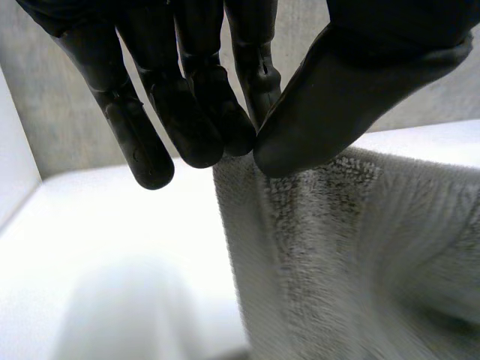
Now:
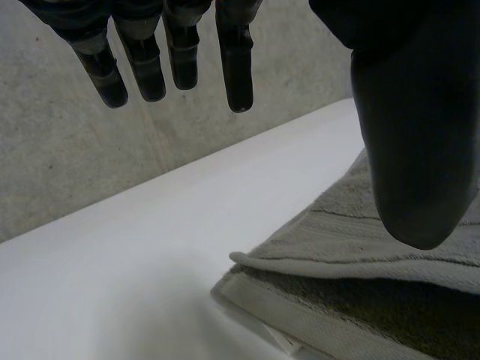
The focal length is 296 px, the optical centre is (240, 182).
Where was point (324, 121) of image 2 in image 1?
[462, 138]
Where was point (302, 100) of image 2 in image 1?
[441, 108]
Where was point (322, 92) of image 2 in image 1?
[466, 105]
